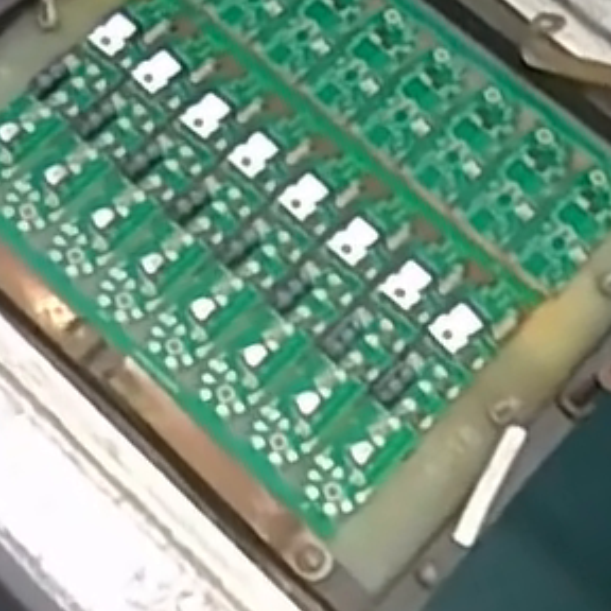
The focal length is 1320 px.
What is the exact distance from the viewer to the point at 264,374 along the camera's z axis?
0.386 metres

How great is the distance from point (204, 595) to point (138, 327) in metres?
0.079

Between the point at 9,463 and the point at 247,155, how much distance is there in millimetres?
118

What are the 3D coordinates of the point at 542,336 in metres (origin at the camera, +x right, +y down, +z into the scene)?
(0.069, 0.009, 0.399)

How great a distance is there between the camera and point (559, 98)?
0.419 m

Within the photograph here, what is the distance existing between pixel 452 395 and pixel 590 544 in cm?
13.8

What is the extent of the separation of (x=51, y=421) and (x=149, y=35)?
129mm

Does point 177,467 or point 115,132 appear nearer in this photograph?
point 177,467

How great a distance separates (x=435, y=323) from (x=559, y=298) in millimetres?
40

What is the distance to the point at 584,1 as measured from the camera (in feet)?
1.409

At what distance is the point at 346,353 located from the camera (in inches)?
15.35

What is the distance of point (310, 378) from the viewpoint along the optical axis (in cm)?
38.6

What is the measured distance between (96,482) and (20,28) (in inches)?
5.90

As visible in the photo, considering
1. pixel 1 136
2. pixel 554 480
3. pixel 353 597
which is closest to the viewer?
pixel 353 597

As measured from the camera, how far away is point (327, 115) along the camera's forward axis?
1.367 feet

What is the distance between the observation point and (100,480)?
362 mm

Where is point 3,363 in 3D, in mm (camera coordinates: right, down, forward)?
(-86, 17, 371)

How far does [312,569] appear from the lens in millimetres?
356

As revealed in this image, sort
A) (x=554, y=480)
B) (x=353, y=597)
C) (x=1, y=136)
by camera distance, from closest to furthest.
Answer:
(x=353, y=597)
(x=1, y=136)
(x=554, y=480)

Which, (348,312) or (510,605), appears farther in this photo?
(510,605)

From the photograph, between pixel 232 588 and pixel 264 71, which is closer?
pixel 232 588

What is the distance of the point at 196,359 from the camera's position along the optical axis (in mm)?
385

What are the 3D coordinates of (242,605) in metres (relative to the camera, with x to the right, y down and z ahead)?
(-0.017, 0.080, 0.359)
